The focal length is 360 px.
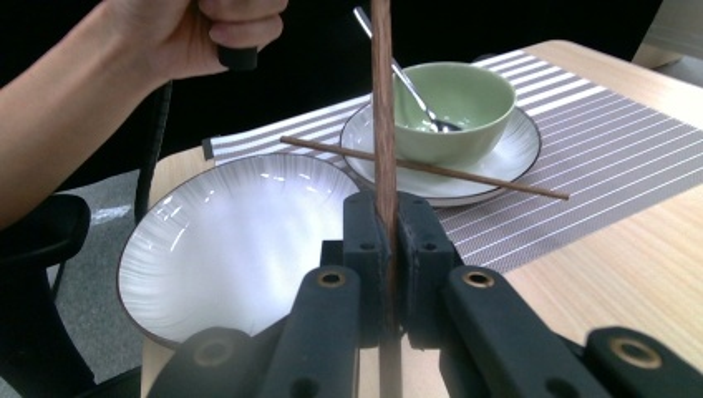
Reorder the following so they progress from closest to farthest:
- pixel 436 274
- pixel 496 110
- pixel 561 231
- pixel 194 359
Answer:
pixel 194 359 < pixel 436 274 < pixel 561 231 < pixel 496 110

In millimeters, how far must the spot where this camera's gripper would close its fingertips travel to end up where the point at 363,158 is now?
213

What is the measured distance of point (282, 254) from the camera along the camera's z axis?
0.281m

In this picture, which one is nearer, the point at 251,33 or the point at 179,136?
the point at 251,33

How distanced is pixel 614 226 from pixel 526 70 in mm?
280

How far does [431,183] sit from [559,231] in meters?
0.108

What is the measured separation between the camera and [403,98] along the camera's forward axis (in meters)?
0.357

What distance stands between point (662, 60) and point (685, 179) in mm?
1885

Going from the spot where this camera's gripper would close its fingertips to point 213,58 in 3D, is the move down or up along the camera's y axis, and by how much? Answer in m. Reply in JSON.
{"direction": "up", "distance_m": 0.096}

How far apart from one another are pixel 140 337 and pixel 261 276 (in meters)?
0.945

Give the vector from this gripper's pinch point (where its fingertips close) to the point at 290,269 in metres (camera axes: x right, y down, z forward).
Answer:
(-0.053, 0.047, 0.157)

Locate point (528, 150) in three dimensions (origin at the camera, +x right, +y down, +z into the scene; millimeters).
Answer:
(157, -42, 317)

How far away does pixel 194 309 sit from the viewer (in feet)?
0.812

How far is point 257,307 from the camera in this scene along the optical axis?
0.811ft

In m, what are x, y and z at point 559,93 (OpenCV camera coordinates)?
(0.249, -0.124, 0.426)

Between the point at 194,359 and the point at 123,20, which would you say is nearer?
the point at 194,359

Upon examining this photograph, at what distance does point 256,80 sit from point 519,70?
1.008m

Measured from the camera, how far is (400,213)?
97mm

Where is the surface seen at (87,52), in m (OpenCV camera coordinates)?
(-0.161, -0.089, 0.218)

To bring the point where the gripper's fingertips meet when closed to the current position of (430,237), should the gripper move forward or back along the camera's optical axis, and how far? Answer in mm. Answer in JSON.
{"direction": "back", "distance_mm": 30}

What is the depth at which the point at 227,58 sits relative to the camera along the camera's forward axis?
8.71 inches

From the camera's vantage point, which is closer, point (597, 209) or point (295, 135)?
point (597, 209)

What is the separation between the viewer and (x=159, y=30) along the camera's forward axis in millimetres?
209

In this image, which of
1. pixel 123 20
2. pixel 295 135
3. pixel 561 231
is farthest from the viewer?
pixel 295 135

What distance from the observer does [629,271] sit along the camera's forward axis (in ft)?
0.806

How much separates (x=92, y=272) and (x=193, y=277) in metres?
1.180

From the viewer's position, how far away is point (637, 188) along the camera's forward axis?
0.300 m
